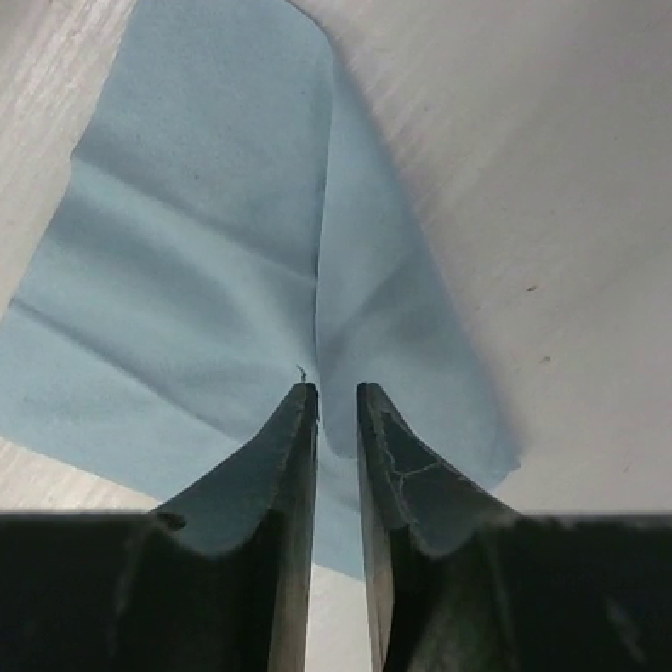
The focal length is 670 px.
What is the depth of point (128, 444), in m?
0.177
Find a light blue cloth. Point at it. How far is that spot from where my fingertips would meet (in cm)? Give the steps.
Where the fingertips would meet: at (337, 395), depth ≈ 14.9 cm
Light blue cloth: at (233, 242), depth ≈ 15.1 cm
Ahead = object depth − fingertip depth = 15.1 − 14.9 = 0.2 cm
Right of the fingertips ≈ -2.3 cm
Down from the fingertips ≈ -3.5 cm
Total distance = √(ahead² + right² + down²) = √(0.2² + (-2.3)² + (-3.5)²) = 4.2 cm
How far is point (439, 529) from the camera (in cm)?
7.2
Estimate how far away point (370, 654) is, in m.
0.220
